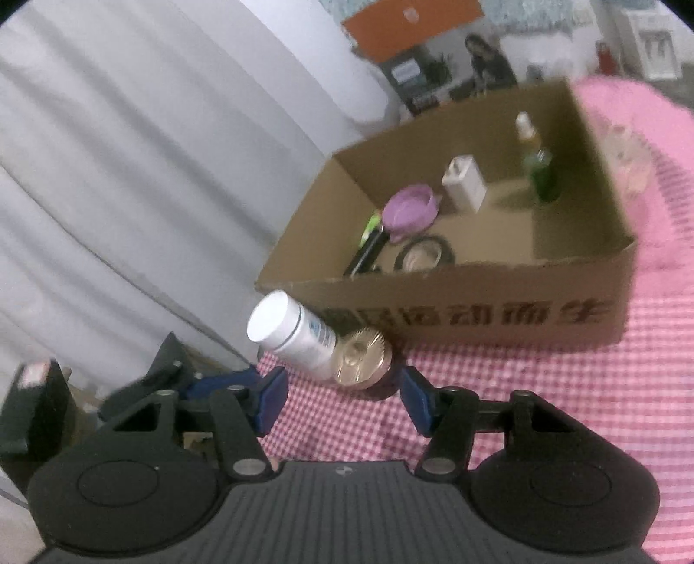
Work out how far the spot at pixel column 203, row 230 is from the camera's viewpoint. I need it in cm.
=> It's about 110.9 cm away.
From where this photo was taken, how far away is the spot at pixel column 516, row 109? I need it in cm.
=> 23.8 cm or so.
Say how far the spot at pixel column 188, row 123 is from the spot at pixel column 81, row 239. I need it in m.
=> I'd say 0.576 m.
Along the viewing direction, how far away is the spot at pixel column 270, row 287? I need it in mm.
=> The depth is 276 mm.
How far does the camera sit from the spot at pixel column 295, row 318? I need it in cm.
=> It's roughly 26.5 cm from the lens.
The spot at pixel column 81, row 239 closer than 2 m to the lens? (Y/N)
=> Y.
